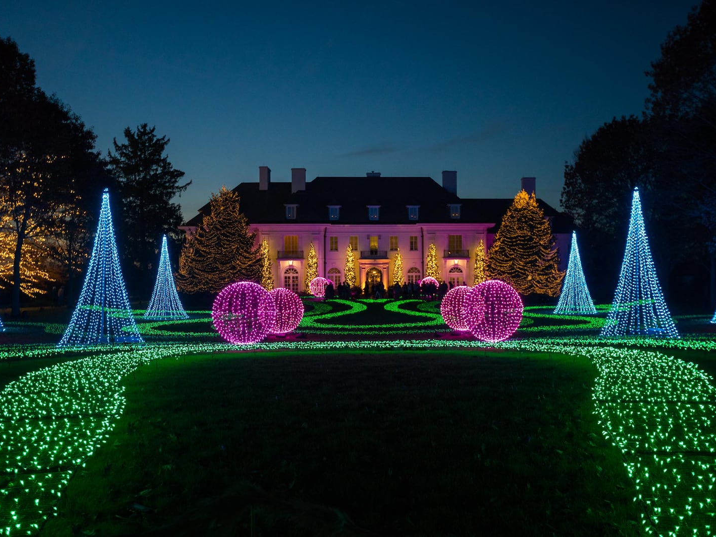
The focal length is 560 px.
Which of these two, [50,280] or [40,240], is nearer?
[40,240]

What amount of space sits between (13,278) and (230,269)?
12603 millimetres

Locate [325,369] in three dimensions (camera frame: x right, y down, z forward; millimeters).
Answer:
(-577, 1779, 9804)

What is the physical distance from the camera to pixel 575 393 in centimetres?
782

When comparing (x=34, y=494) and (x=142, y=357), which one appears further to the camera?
(x=142, y=357)

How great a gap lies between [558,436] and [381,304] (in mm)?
25308

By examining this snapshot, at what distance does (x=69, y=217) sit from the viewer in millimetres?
37098

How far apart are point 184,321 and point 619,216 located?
28984mm

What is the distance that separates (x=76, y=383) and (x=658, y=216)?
33198mm

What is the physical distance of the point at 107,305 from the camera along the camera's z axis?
50.0ft

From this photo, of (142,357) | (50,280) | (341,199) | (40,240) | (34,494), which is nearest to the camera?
(34,494)

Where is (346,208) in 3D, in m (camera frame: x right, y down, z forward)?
(-0.95, -5.12, 47.58)

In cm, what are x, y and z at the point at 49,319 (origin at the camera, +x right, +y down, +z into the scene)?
(-1442, 237, 2576)

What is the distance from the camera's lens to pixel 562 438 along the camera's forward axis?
5.67 m

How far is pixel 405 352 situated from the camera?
12.5m

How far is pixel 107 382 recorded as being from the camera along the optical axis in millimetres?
8782

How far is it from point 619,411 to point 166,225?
154ft

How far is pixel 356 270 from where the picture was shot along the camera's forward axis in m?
45.1

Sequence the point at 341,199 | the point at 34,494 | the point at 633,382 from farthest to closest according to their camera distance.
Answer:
the point at 341,199
the point at 633,382
the point at 34,494

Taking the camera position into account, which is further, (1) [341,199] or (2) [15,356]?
(1) [341,199]

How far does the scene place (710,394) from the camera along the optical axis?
790cm

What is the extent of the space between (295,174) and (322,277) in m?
10.2

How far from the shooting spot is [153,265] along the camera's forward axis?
46.8 m
